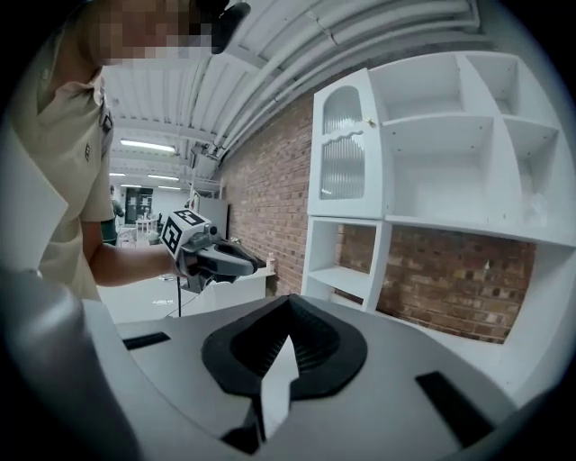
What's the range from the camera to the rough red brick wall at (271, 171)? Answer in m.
The depth is 1.39 meters.
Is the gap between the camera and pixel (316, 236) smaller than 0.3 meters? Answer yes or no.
no
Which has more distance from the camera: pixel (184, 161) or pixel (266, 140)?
Pixel (184, 161), by depth.
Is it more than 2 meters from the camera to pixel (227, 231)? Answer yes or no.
yes
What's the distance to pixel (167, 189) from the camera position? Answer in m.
Around 3.59 meters.
